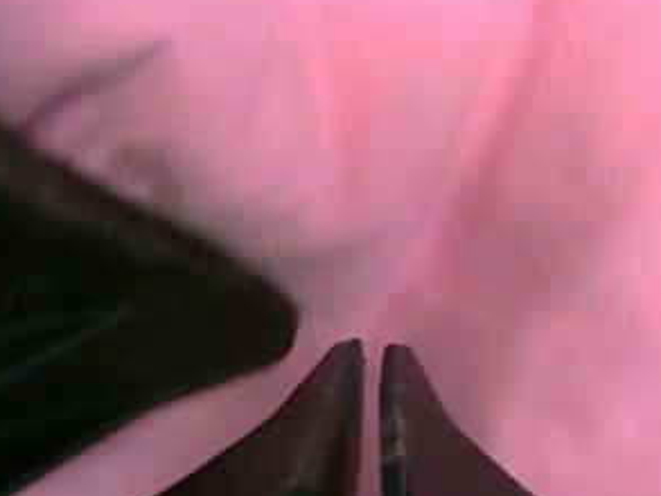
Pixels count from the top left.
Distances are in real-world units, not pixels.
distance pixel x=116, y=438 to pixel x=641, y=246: 0.099 metres
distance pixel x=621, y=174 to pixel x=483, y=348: 0.038 metres
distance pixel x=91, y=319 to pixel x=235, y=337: 0.029 metres
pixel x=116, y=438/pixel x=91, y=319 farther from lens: Pixel x=116, y=438
